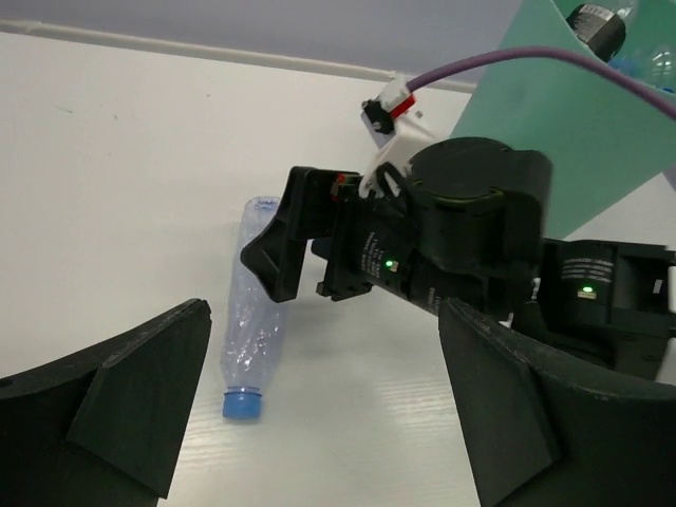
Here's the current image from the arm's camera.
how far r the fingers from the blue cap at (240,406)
24.1 centimeters

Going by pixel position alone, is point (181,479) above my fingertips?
no

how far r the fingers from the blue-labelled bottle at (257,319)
25.7 centimeters

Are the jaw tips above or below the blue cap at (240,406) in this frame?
above

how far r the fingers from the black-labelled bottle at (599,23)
42.4 centimeters

